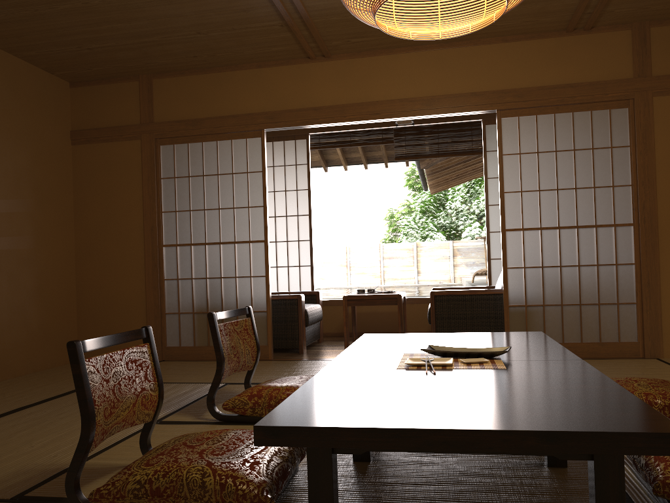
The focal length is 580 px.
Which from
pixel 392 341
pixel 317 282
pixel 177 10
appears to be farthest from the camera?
pixel 317 282

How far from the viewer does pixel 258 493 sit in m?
1.66

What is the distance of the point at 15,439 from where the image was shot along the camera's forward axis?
270cm

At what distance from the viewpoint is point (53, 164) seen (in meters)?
4.96

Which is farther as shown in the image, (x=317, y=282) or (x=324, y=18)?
(x=317, y=282)

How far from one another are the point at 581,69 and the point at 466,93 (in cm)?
86

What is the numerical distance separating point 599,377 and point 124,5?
3.56 m

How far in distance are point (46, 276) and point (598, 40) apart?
187 inches

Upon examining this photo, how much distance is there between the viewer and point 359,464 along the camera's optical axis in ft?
7.19

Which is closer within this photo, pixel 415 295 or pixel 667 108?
pixel 667 108

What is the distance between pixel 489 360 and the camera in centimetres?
223

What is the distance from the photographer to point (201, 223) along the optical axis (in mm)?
8810

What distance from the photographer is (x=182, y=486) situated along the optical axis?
1.71 m

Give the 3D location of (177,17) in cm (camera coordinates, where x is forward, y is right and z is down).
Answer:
(397, -108, -168)

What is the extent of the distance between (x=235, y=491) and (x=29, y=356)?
362 cm

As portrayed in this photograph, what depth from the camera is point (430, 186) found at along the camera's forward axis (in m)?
10.5

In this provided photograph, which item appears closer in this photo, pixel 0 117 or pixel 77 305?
pixel 0 117

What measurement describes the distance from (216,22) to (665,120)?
11.0 ft

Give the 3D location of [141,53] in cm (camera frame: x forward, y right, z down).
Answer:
(459, -154, -166)

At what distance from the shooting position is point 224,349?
2952 mm

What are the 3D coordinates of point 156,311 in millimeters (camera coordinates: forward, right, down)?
(5042, -1555, 419)

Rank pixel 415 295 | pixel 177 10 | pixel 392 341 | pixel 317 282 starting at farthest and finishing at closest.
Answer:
pixel 317 282, pixel 415 295, pixel 177 10, pixel 392 341

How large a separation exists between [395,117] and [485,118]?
1894 mm
